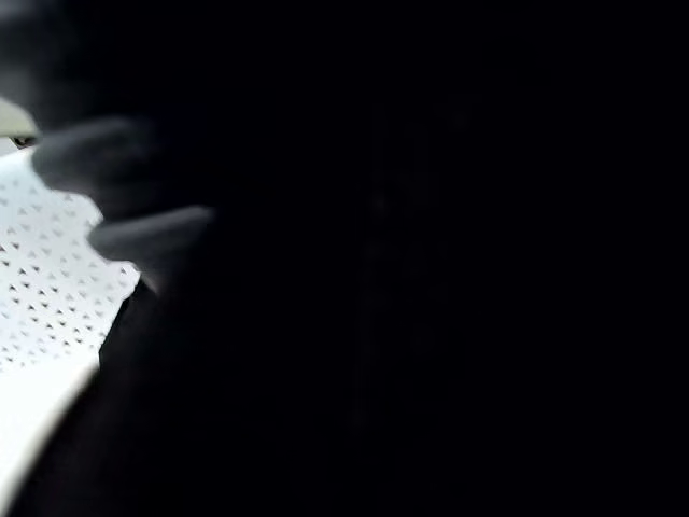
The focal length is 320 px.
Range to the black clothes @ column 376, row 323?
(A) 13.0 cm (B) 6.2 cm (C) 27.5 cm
B
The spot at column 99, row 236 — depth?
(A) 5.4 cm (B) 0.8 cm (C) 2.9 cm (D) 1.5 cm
A
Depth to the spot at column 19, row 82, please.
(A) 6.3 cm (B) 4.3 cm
B
